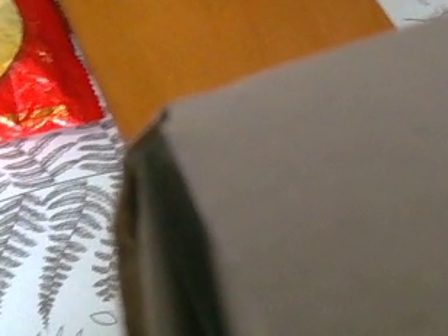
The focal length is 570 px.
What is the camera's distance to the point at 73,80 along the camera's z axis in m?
0.23

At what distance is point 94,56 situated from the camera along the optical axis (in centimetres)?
22.4

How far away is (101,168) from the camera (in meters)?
0.23

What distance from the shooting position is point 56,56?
23.0cm

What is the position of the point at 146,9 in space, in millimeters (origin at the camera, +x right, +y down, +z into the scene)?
(-32, -64, 234)

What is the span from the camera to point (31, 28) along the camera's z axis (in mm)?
231

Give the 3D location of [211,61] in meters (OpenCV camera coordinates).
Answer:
(-0.005, -0.042, 0.225)

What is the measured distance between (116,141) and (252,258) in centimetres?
14.2

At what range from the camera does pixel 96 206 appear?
0.22 metres

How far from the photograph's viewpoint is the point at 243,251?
98 mm

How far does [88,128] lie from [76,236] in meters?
0.04

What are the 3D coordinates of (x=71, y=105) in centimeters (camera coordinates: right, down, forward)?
(-5.8, -2.4, 22.1)

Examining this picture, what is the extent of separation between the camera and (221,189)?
0.344 feet

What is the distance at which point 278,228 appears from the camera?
3.94 inches

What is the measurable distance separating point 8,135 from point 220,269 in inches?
6.03

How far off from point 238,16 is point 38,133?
9.2cm
